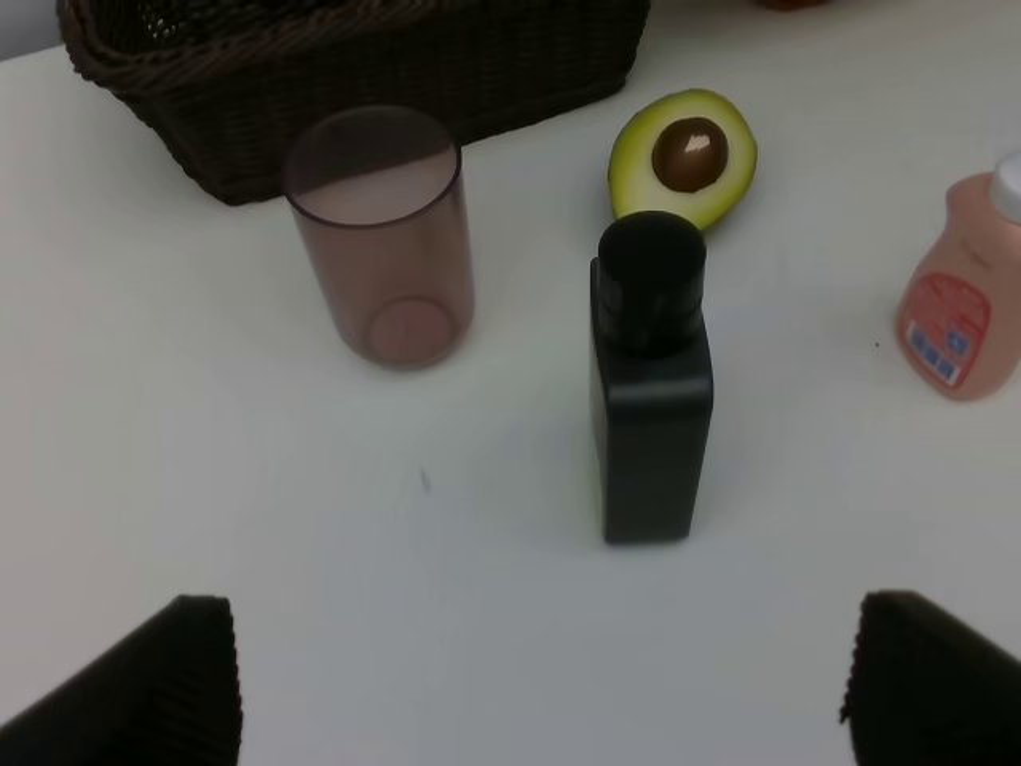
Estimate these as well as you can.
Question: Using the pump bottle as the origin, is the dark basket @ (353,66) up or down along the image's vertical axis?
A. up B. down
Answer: A

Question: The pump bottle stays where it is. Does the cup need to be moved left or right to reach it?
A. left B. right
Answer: B

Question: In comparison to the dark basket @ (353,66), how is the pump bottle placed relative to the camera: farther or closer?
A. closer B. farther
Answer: A

